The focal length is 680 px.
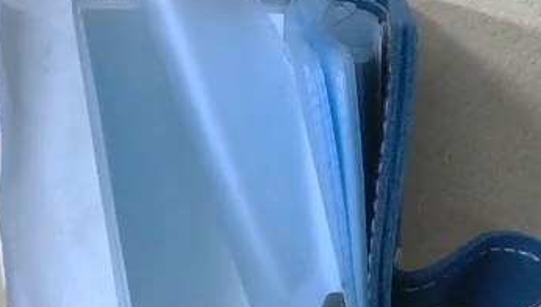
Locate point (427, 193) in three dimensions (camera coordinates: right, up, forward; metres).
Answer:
(0.036, -0.009, 0.153)

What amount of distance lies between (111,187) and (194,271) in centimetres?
2.4

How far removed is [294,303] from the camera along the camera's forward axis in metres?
0.143

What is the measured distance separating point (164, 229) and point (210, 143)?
0.019 meters

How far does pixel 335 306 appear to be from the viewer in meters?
0.121

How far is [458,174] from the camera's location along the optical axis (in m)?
0.148

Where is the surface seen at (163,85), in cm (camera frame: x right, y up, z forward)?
(-2.0, 1.2, 13.7)

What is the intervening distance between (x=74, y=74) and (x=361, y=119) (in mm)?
61

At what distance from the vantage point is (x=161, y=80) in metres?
0.137

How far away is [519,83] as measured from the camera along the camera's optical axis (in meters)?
0.137

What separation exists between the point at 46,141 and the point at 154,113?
0.022 metres

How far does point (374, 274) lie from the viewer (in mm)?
102

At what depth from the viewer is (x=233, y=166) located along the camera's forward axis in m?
0.137

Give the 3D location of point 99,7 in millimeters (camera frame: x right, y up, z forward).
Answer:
(-30, 26, 134)

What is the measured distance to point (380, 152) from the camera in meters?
0.100

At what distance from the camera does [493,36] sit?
0.138 m

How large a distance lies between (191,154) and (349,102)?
4.9 centimetres

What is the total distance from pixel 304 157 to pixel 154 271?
37 millimetres
